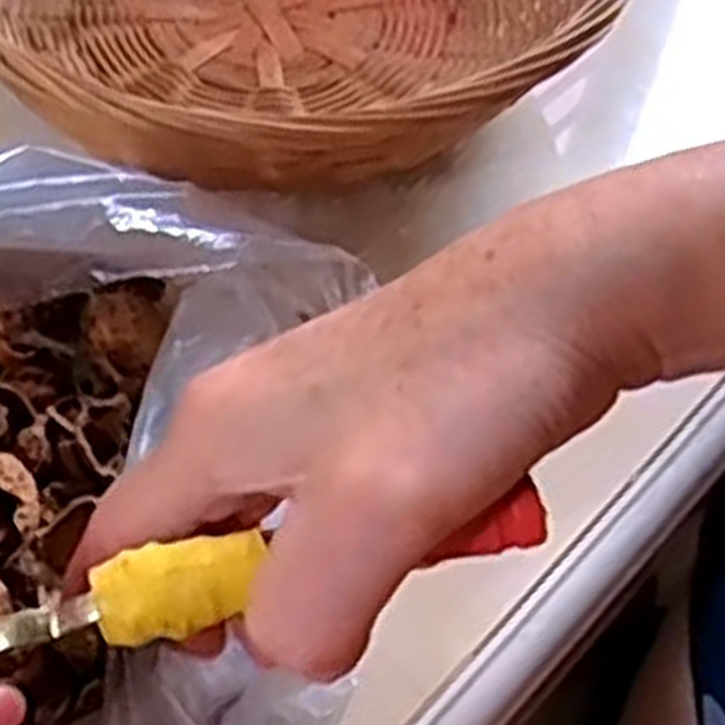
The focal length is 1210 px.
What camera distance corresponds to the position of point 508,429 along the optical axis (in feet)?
0.706

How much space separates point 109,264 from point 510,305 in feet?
0.463

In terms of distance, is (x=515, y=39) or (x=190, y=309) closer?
(x=190, y=309)

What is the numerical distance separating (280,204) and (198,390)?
0.197m

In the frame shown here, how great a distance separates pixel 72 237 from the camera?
319 mm

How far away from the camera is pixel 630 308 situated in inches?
8.90

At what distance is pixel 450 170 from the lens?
0.458 m

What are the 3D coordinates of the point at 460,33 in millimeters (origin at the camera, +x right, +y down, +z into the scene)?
(39, -131, 476)

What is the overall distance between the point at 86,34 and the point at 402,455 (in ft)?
1.020

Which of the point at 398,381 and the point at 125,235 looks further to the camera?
the point at 125,235

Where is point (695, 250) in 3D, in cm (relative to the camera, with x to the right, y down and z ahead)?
(6.0, -2.1, 22.5)

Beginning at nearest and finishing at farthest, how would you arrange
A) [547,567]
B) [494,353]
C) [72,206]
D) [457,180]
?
[494,353]
[72,206]
[547,567]
[457,180]

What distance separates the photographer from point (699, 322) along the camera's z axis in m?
0.234

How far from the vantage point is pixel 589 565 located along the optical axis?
37.4 centimetres

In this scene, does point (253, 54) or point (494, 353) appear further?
point (253, 54)

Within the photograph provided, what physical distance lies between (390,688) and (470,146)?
0.211 m

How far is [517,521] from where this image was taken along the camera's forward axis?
229 millimetres

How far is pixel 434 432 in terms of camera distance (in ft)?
0.688

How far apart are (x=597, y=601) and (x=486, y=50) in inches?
8.46

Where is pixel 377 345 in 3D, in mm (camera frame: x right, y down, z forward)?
(3, -3, 228)

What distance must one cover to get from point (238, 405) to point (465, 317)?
0.048 meters

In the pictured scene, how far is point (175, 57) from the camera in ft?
1.510

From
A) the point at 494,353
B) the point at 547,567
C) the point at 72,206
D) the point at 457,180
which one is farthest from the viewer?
the point at 457,180
